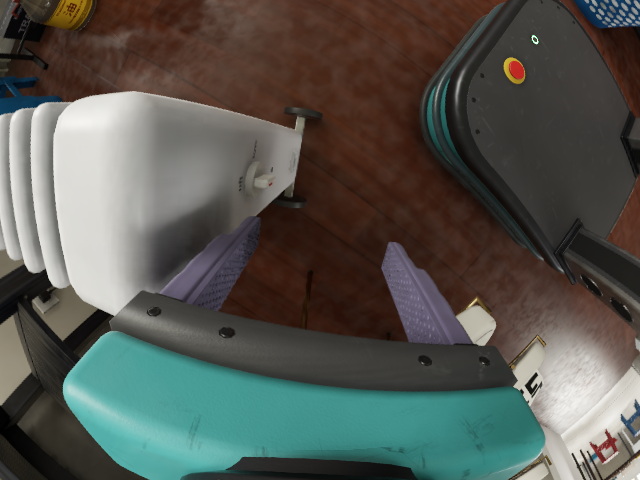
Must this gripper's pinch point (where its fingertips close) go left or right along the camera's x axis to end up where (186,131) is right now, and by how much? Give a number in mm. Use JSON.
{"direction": "left", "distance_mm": 71}

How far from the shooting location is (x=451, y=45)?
50.7 cm

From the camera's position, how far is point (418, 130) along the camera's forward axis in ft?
1.97

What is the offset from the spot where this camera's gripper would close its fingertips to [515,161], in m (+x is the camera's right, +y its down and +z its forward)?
(0.330, -0.136, 0.149)

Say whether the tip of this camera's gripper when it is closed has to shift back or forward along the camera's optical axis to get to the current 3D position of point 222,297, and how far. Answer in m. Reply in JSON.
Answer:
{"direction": "back", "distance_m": 0.078}

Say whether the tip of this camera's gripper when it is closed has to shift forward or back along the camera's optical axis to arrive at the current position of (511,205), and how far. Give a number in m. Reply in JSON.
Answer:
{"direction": "forward", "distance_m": 0.181}

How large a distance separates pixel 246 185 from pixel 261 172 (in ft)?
0.09

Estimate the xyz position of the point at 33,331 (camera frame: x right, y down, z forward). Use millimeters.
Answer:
(-474, 151, 239)

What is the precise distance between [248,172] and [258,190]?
0.03 metres

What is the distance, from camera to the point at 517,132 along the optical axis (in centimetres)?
34.0

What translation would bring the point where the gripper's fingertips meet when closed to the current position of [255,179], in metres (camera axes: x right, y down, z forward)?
(-0.061, -0.058, 0.027)

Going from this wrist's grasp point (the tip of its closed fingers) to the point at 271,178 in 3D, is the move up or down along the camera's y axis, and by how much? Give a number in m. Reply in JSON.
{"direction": "up", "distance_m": 0.062}

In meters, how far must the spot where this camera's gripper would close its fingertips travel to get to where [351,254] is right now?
0.53

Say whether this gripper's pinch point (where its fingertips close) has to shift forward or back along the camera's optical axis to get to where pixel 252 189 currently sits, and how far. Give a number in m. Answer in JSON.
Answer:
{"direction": "forward", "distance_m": 0.030}

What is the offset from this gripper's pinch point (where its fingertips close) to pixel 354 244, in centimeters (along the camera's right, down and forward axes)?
(9.0, 0.9, 50.8)

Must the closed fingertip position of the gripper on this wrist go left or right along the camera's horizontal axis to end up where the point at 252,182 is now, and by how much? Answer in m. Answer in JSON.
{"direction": "left", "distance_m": 0.064}

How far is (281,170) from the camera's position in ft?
1.33

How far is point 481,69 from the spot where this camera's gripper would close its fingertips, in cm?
38.8

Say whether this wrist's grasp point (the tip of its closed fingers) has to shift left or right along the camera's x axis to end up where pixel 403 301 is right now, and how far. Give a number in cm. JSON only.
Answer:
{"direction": "right", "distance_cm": 4.7}

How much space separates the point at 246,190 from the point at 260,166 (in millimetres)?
28
